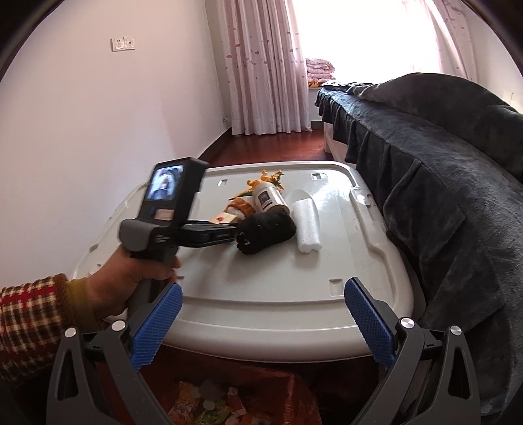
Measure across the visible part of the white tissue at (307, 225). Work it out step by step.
Actual span: about 3.7 cm
Edge pixels: (296, 228), (319, 223)
Span in the image = sqrt((319 - 296)^2 + (228 - 223)^2) = 24 px
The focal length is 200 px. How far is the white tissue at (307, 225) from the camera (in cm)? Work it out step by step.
Depth = focal length * actual span / span in the image = 200 * 3.7 / 24 = 30.8 cm
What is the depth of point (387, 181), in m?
0.33
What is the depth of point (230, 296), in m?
0.25
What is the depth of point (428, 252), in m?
0.20
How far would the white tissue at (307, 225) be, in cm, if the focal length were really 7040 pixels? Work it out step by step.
Depth = focal length * actual span / span in the image = 7040 * 3.7 / 24 = 1085.3 cm
